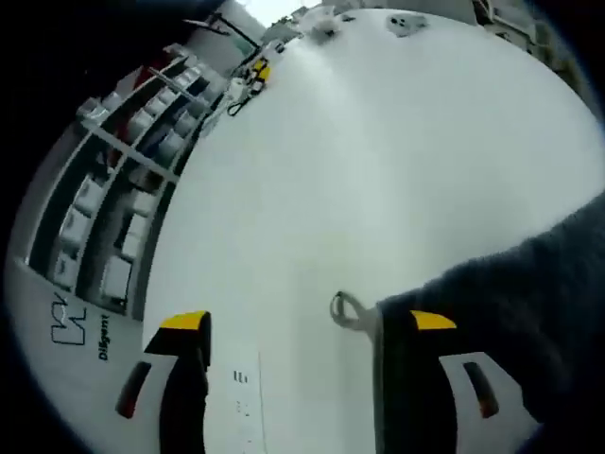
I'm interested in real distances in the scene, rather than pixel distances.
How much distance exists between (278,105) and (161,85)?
3632mm

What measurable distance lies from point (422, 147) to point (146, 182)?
2875 millimetres

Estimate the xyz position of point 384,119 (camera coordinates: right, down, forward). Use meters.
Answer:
(0.091, -0.124, 0.198)

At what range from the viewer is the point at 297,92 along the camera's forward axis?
0.376 metres

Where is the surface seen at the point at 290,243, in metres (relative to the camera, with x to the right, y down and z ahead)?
(-0.016, 0.018, 0.207)

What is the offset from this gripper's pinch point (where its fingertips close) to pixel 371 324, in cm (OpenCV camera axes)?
(5.0, 2.1, 0.5)

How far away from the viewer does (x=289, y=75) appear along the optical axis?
48.4 cm

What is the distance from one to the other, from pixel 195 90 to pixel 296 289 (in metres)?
4.286

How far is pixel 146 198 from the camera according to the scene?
5.520 feet

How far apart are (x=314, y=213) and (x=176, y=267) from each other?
37.5 centimetres

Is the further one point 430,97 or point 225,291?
point 225,291

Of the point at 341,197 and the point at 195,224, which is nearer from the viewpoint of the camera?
the point at 341,197

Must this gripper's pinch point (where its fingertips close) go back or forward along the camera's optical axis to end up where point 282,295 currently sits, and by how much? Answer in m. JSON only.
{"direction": "forward", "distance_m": 0.063}

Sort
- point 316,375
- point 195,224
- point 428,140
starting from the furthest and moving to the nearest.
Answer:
point 195,224, point 428,140, point 316,375

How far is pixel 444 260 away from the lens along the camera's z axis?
0.380ft

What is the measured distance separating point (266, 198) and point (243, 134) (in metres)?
0.279

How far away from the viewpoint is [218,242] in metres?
0.300

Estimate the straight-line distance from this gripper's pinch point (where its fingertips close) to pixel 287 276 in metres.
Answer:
0.069

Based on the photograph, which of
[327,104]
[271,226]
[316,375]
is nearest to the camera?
[316,375]

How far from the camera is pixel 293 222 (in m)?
0.217

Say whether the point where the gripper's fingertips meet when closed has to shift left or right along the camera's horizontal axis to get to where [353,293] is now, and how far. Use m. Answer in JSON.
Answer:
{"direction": "right", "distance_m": 0.039}

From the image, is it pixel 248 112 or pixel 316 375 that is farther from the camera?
pixel 248 112

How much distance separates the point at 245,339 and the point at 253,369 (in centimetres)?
3.7

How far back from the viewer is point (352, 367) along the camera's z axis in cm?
12.1

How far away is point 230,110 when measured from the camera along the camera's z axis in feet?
2.094

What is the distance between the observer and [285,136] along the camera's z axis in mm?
308

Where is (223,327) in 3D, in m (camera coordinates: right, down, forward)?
(-0.105, 0.129, 0.217)
